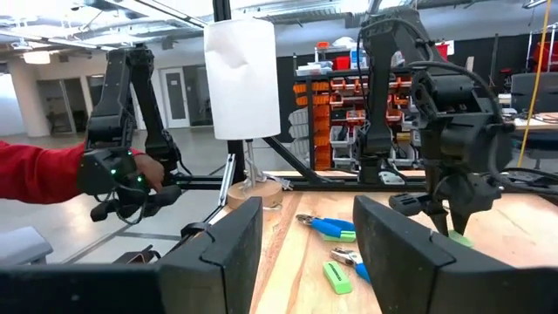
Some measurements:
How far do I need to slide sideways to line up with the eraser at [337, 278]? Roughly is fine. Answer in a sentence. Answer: Compared with the fingertips, the eraser at [337, 278] sits off to the side by 70 mm to the right.
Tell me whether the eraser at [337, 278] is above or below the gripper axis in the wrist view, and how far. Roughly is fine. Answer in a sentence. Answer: For the arm to point straight at the eraser at [337, 278], its up/down shift in the gripper's own frame is 239 mm down.
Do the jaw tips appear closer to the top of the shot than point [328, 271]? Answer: Yes.
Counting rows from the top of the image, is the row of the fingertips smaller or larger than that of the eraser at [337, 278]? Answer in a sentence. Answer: The row number is smaller for the fingertips.
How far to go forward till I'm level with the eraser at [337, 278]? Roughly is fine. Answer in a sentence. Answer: Measured along the approach axis, the fingertips are short of the eraser at [337, 278] by 214 mm.
